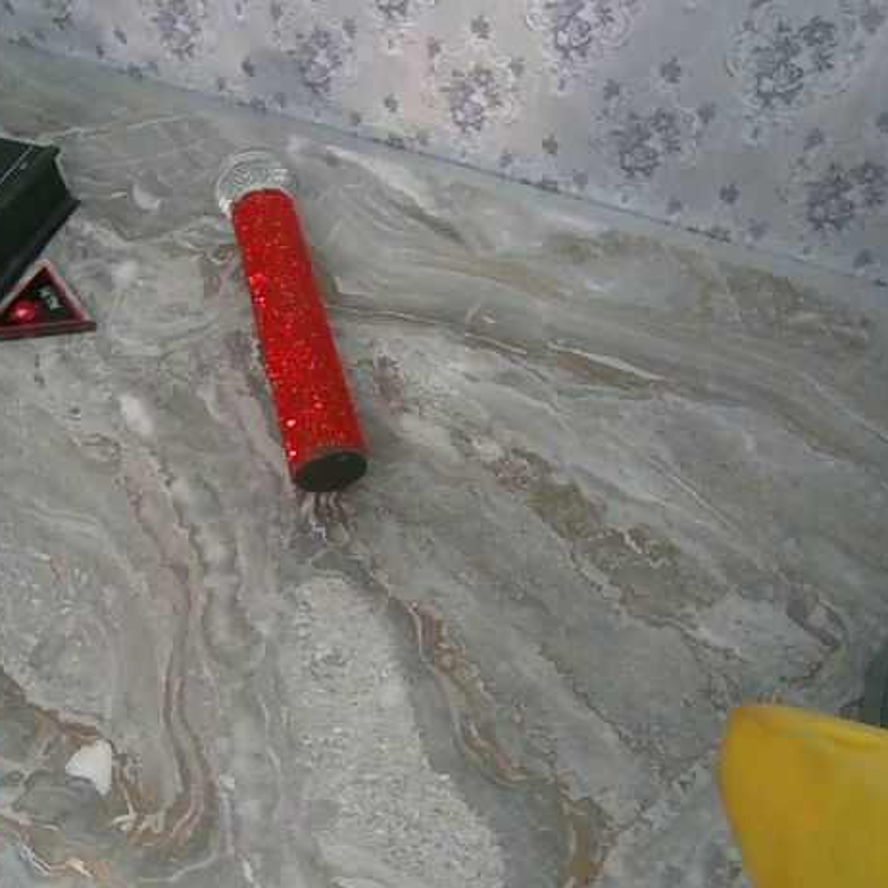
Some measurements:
* **gripper tip distance to the red glittery tube (centimeters):** 31.1
* **axial distance tip to the small dark triangle (centimeters):** 37.0
* **left/right shift for the small dark triangle (centimeters; count right as positive):** -18.2
